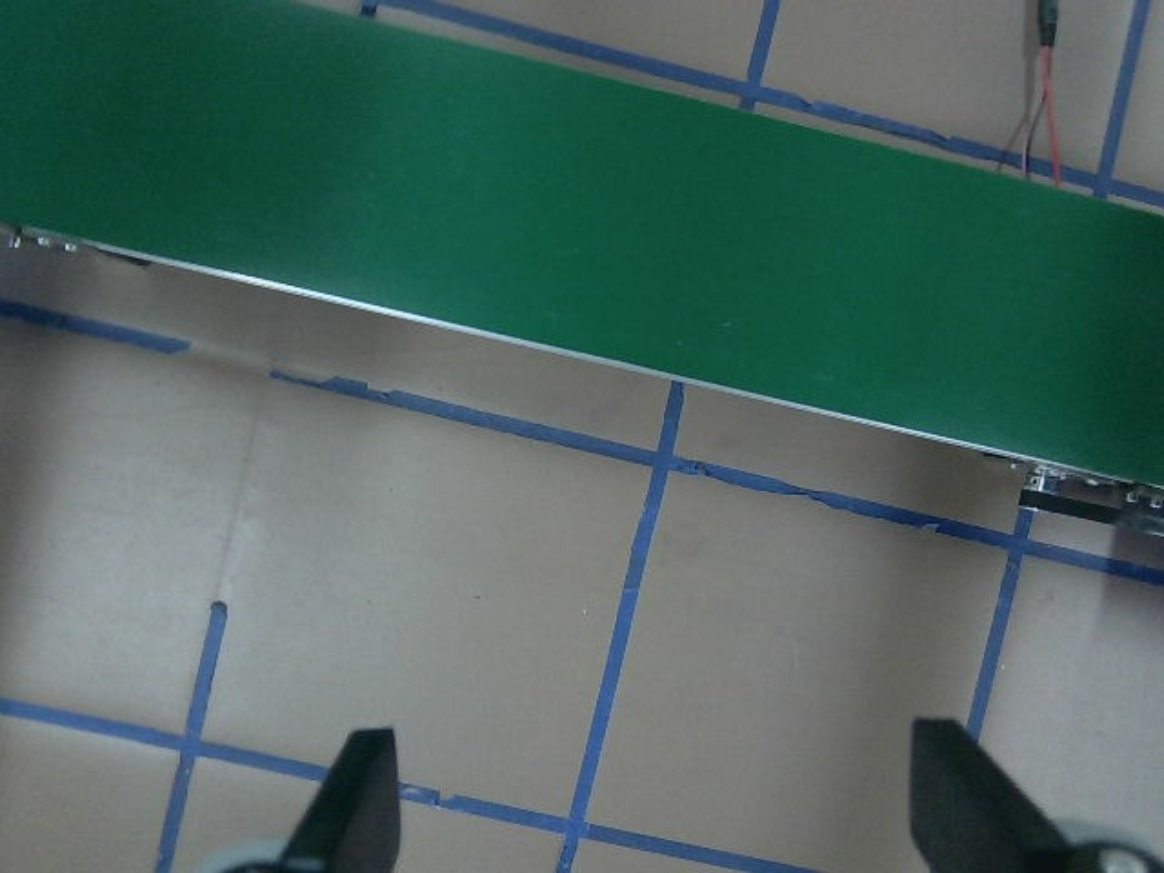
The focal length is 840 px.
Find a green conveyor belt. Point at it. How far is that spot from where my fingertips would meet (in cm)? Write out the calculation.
Where the fingertips would meet: pixel (649, 747), depth ≈ 16.0 cm
Green conveyor belt: pixel (324, 153), depth ≈ 44.8 cm
Ahead = object depth - fingertip depth = 44.8 - 16.0 = 28.8 cm
Right of the fingertips ≈ -15.4 cm
Down from the fingertips ≈ -20.8 cm
Straight-line distance = √(ahead² + right² + down²) = √(28.8² + (-15.4)² + (-20.8)²) = 38.7 cm
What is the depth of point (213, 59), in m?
0.446
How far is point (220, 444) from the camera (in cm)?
51.8
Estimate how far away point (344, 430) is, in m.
0.522
